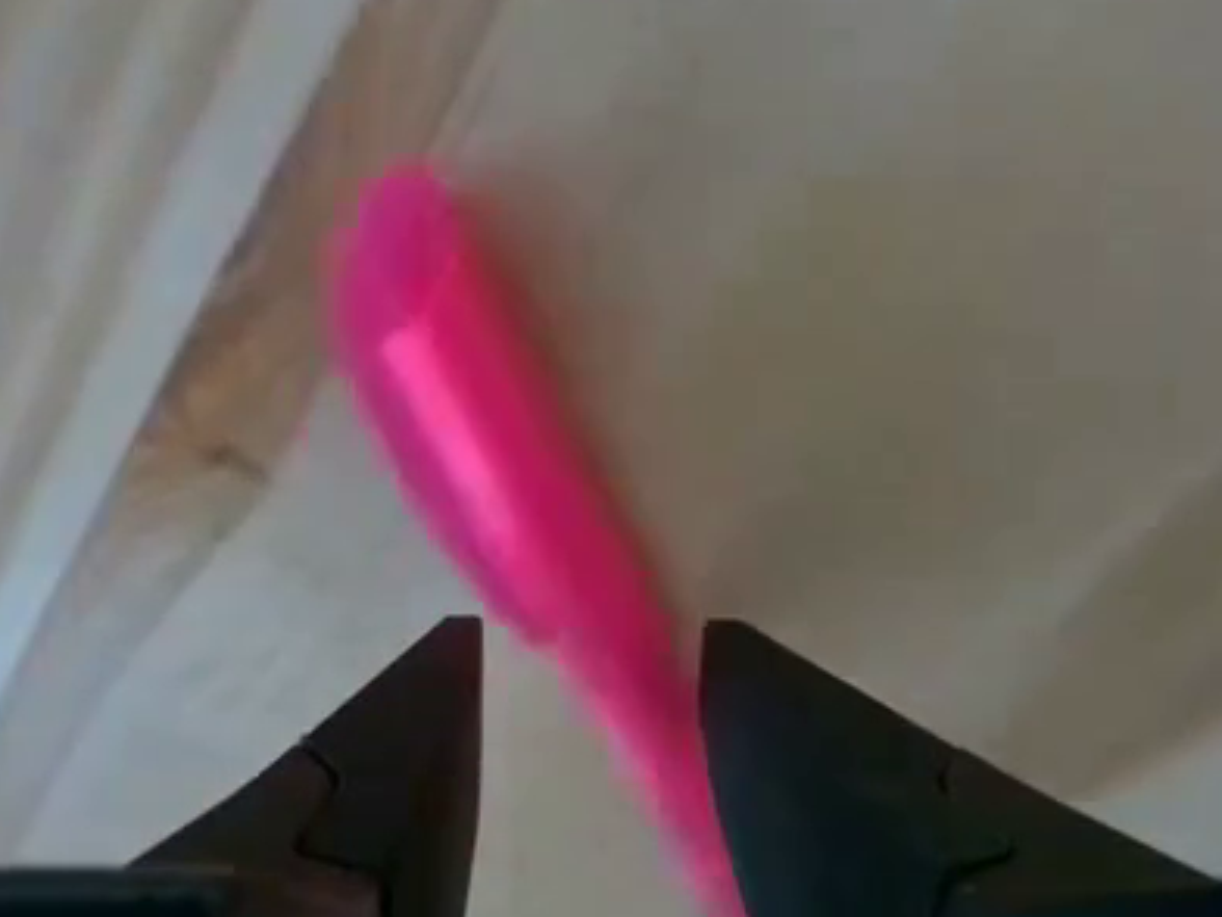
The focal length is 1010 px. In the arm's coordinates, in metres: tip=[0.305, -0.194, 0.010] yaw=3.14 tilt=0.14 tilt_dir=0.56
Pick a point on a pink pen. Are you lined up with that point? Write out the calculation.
Pink pen: at (459, 463)
Where the gripper would land: (611, 645)
Gap right in the image ≈ -0.016 m
Gap up in the image ≈ 0.022 m
Image right, in the arm's axes = (cos(yaw), sin(yaw)) = (cos(3.14), sin(3.14)) = (-1.000, 0.002)
Image up, in the arm's axes = (-sin(yaw), cos(yaw)) = (-0.002, -1.000)
Move = gap right · image right + gap up · image up = -0.016 · (-1.000, 0.002) + 0.022 · (-0.002, -1.000) = (0.016, -0.022) m
Goal = tip + move = (0.305, -0.194) + (0.016, -0.022) = (0.321, -0.216) m
Length of the move = √(0.016² + (-0.022)²) = 0.027 m
Lined up (within 0.02 m)? 0.027 ≥ 0.02, so no
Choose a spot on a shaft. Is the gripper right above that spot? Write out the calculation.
Shaft: at (637, 706)
Where the gripper would land: (611, 645)
Gap right in the image ≈ 0.004 m
Gap up in the image ≈ -0.010 m
Image right, in the arm's axes = (cos(yaw), sin(yaw)) = (cos(3.14), sin(3.14)) = (-1.000, 0.002)
Image up, in the arm's axes = (-sin(yaw), cos(yaw)) = (-0.002, -1.000)
Move = gap right · image right + gap up · image up = 0.004 · (-1.000, 0.002) + (-0.010) · (-0.002, -1.000) = (-0.004, 0.010) m
Goal = tip + move = (0.305, -0.194) + (-0.004, 0.010) = (0.301, -0.184) m
Length of the move = √((-0.004)² + 0.010²) = 0.011 m
Lined up (within 0.02 m)? 0.011 < 0.02, so yes
